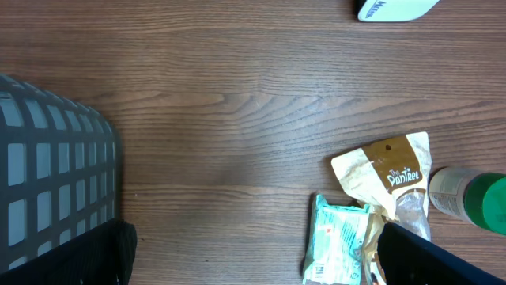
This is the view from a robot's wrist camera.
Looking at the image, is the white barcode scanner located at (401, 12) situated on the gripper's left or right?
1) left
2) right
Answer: 2)
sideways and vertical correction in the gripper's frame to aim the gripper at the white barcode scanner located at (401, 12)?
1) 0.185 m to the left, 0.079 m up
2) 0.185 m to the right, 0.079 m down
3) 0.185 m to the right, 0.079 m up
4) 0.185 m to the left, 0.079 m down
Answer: 3)
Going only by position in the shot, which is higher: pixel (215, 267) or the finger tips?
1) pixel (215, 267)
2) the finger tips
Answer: 2)
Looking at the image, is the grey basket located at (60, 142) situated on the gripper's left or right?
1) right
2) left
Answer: 2)
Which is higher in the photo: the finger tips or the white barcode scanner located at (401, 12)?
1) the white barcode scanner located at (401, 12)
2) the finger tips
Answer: 1)
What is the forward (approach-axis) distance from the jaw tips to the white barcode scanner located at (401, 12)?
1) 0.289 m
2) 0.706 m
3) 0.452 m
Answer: 1)
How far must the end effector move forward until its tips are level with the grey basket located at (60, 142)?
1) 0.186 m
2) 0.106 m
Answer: 2)
